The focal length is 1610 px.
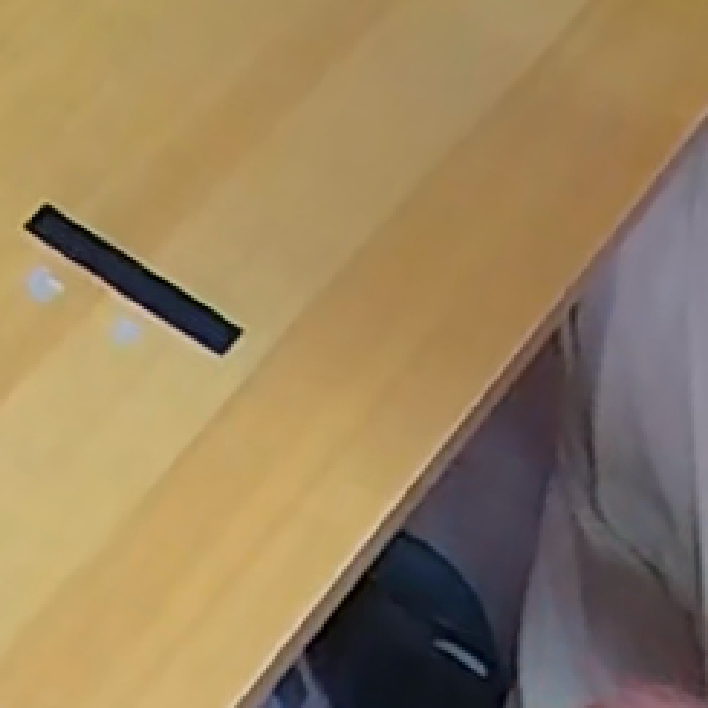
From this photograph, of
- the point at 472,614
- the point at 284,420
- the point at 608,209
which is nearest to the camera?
the point at 284,420

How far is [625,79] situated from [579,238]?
0.058 meters

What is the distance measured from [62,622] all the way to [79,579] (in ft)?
0.038

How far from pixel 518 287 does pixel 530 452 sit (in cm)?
46.7

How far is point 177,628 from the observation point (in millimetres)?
373

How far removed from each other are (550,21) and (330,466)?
0.170 meters

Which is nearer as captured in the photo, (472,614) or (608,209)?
(608,209)

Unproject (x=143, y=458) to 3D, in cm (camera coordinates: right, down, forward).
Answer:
(-5.2, 2.6, 39.7)

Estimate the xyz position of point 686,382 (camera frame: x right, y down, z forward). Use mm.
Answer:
(100, 8, 492)

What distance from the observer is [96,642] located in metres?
0.369

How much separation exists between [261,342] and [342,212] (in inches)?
1.92

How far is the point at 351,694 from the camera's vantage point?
0.851 meters

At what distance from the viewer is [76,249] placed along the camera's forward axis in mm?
433

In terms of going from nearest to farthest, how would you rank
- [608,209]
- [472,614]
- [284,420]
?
1. [284,420]
2. [608,209]
3. [472,614]

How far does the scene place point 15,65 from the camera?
0.473 meters

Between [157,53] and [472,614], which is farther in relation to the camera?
[472,614]

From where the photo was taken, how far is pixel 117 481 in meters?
0.394

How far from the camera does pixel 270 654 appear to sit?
369 millimetres

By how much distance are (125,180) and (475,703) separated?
48.5cm

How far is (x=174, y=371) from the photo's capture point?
0.413m

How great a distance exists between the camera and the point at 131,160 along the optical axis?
452 millimetres

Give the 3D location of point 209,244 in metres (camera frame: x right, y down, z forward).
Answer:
(-0.039, -0.030, 0.433)

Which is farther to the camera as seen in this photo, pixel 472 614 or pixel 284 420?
pixel 472 614
